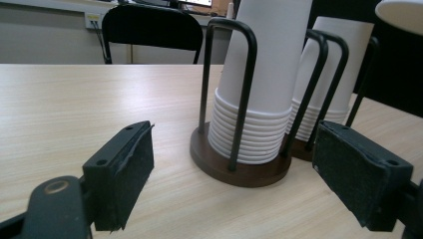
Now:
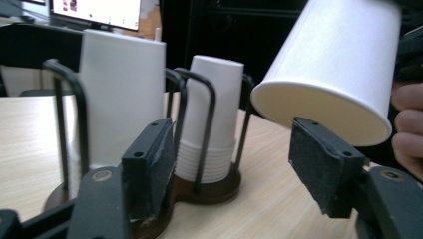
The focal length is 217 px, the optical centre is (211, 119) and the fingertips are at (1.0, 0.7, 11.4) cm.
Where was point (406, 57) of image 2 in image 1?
out of view
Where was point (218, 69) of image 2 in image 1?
[348, 29]
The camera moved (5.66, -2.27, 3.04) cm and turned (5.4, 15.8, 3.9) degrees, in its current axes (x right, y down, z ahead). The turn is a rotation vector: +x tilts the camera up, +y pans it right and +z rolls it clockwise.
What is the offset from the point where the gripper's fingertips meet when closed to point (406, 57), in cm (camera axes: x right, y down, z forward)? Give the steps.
Same point in image 1: out of view, so can't triangulate
Depth by eye ≈ 16.2 cm
Right of the camera ≈ 14.7 cm
Down from the camera ≈ -4.7 cm
From the fingertips = (right, down, depth) − fingertips = (14.7, -4.7, 16.2) − (1.0, 0.7, 11.4) = (13.7, -5.4, 4.8) cm
Is that point where the fingertips would close? no
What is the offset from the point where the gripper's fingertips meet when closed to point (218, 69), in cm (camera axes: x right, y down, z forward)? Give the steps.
Same point in image 1: (348, 29)
Lens distortion: small
With the camera's turn undone = (348, 29) rotated by (-5.4, -15.8, -3.9) degrees = (268, 55)
Disparity in x = 268 − 218 = 50 px
Pixels from centre = 268 − 211 = 57 px
Depth = (focal length × move right − pixels from centre × move ahead) ÷ disparity = (217 × 5.66 − 57 × 3.04) ÷ 50 = (1228.22 − 173.28) ÷ 50 = 1054.94 ÷ 50 = 21.1 cm
Right of the camera = (x − centre x) × depth ÷ focal length = (218 − 211) × 21.1 ÷ 217 = 0.7 cm
Down from the camera = (y − centre y) × depth ÷ focal length = (69 − 119) × 21.1 ÷ 217 = -4.9 cm
From the fingertips = (right, down, depth) − fingertips = (0.7, -4.9, 21.1) − (1.0, 0.7, 11.4) = (-0.3, -5.6, 9.7) cm
Is that point where the fingertips would close? no
